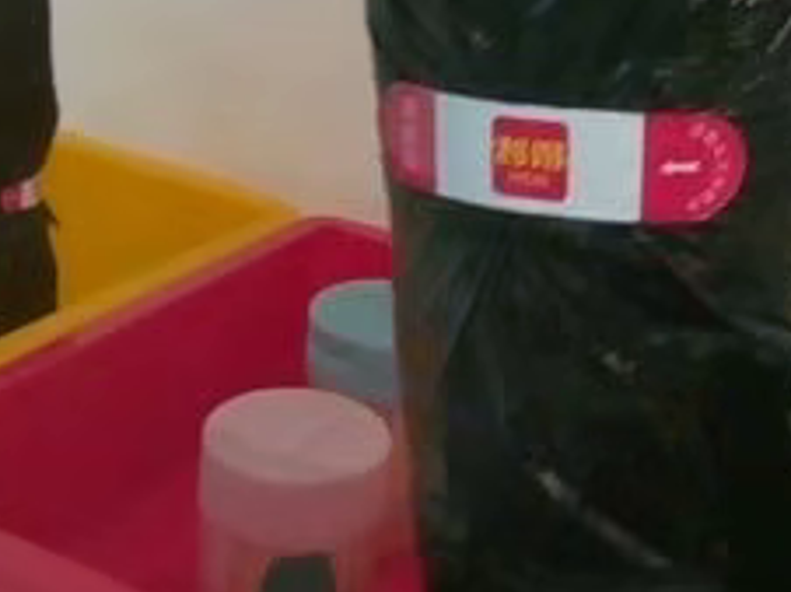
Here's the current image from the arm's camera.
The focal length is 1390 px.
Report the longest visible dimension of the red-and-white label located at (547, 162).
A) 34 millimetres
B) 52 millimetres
A) 34 millimetres
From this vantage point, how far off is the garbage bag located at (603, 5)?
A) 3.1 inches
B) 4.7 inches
B) 4.7 inches
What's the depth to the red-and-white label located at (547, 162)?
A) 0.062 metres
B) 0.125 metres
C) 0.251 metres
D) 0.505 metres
B) 0.125 metres
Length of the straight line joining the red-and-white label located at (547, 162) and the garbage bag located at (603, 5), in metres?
0.015 metres
